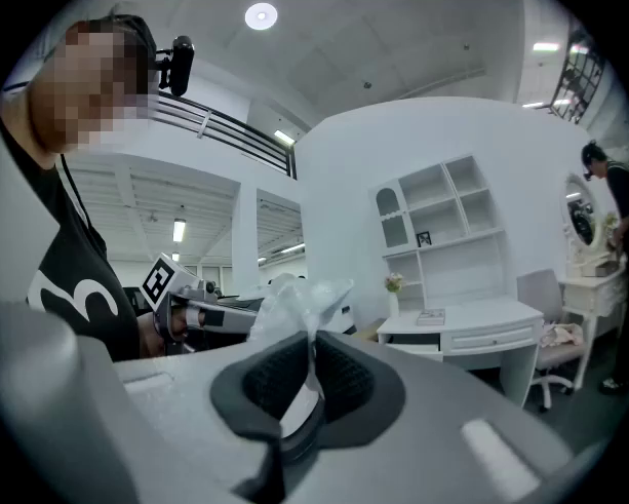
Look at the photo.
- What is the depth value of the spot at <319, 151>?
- 240.5 centimeters
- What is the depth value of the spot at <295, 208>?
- 270.6 centimeters
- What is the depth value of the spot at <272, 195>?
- 224.1 centimeters
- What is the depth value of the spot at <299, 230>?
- 430.5 centimeters
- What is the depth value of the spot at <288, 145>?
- 308.1 centimeters
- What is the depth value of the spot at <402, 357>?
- 6.8 centimeters
